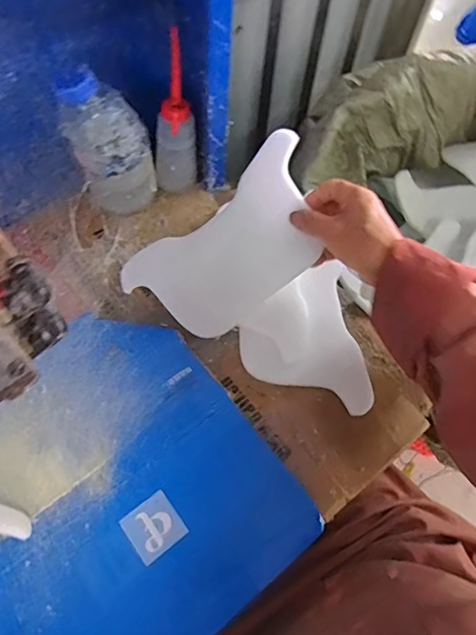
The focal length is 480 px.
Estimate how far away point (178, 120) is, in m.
0.538
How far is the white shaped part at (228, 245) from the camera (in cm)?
53.1
